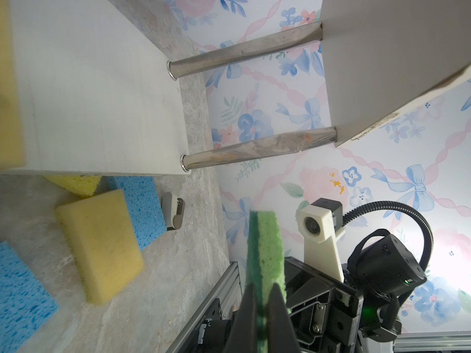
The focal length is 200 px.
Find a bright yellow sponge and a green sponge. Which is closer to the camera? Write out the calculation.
Bright yellow sponge: pixel (96, 222), depth ≈ 23.2 cm
Green sponge: pixel (264, 260), depth ≈ 9.4 cm
Comparison: 9.4 < 23.2
Closer: green sponge
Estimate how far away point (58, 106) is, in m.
0.171
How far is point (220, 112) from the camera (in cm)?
75.3
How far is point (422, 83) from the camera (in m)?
0.107
